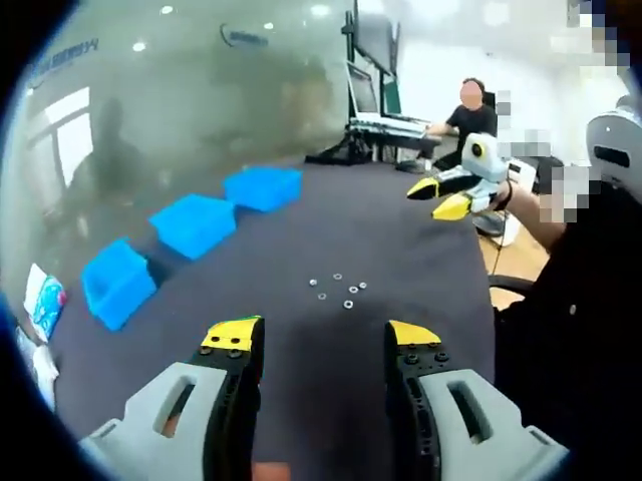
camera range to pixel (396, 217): 38 cm
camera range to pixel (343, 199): 46 cm
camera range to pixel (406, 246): 31 cm
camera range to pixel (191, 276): 26 cm
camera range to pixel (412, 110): 199 cm
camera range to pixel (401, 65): 171 cm
